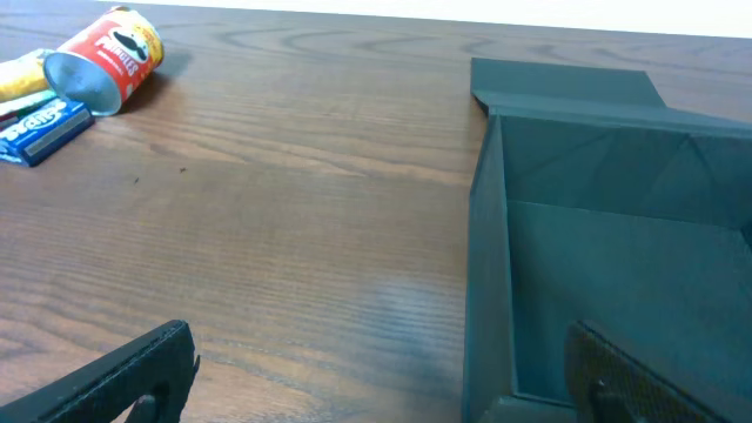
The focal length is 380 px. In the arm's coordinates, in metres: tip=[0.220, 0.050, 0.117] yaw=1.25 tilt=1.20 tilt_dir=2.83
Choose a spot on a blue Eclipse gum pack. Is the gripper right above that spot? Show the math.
Blue Eclipse gum pack: at (32, 139)
Going straight down, the gripper lands: below the picture
Error right in the picture ≈ -0.301 m
Error up in the picture ≈ 0.231 m
Picture right, in the arm's axes = (cos(yaw), sin(yaw)) = (cos(1.25), sin(1.25)) = (0.315, 0.949)
Picture up, in the arm's axes = (-sin(yaw), cos(yaw)) = (-0.949, 0.315)
Move = error right × picture right + error up × picture up = -0.301 × (0.315, 0.949) + 0.231 × (-0.949, 0.315) = (-0.314, -0.213) m
Goal = tip + move = (0.220, 0.050) + (-0.314, -0.213) = (-0.094, -0.163) m
Length of the move = √((-0.314)² + (-0.213)²) = 0.379 m
Lined up (within 0.02 m)? 0.379 ≥ 0.02, so no
